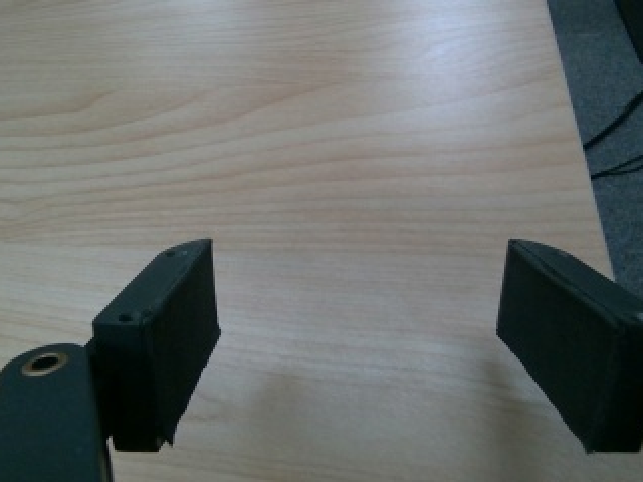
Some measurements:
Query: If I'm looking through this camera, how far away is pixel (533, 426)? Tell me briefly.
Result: From the lens, pixel (533, 426) is about 10.4 centimetres away.
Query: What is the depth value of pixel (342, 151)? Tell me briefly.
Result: The distance from the camera to pixel (342, 151) is 16.3 centimetres.
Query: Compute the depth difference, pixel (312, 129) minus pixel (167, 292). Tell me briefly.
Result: Relative to pixel (167, 292), pixel (312, 129) is further back by 9.7 centimetres.
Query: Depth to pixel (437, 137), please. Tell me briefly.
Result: The distance from the camera to pixel (437, 137) is 15.9 centimetres.
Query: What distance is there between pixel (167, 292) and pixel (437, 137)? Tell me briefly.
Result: Pixel (167, 292) and pixel (437, 137) sit about 11.9 centimetres from each other.
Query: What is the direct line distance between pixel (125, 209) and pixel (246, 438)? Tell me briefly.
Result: The distance of pixel (125, 209) from pixel (246, 438) is about 9.7 centimetres.
